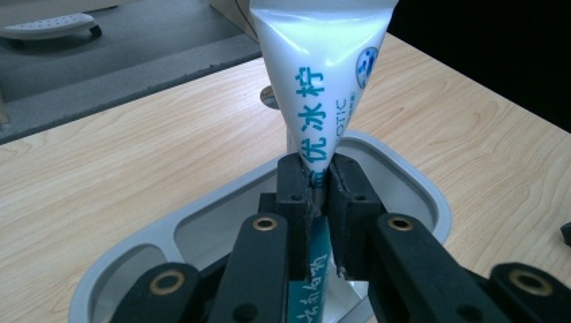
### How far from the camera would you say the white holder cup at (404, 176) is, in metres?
Maybe 0.146 metres.

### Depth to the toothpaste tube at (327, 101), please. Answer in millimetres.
It's roughly 89 millimetres from the lens.

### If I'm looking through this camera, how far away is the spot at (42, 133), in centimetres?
Depth: 29.0 centimetres.

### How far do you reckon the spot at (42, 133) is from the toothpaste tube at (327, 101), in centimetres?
Around 32.5 centimetres, point to point.

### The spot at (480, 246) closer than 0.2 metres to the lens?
no

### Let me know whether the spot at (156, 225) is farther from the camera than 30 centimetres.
no

